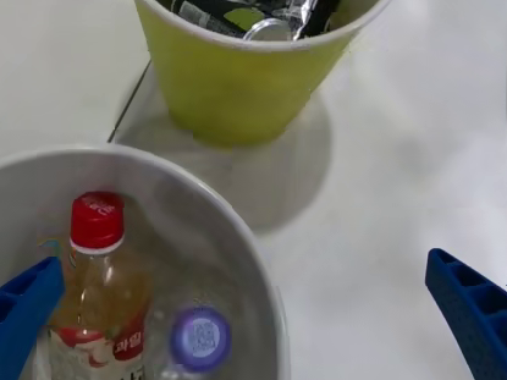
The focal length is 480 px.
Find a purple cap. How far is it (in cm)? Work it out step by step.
Location: (198, 337)
Opposite edges: (170, 340), (230, 340)
Apparent size = 230 - 170 = 60 px
Real size ≈ 3.0 cm
Depth = focal length × real size / apparent size = 480 × 3.0 / 60 = 24.0 cm
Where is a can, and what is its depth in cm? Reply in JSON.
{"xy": [265, 28], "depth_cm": 33.0}
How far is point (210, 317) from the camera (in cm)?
24.5
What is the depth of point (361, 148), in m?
0.517
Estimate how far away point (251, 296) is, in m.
0.248
